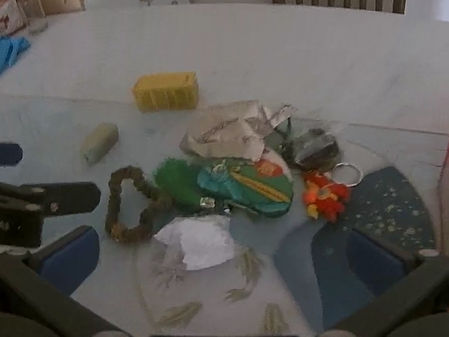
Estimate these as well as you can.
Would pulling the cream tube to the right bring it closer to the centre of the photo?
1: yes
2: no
1: yes

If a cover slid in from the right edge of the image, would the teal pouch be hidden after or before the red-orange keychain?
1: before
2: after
2: after

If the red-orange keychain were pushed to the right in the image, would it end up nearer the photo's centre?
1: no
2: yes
1: no

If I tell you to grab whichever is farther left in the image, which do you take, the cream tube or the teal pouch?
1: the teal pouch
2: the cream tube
2: the cream tube

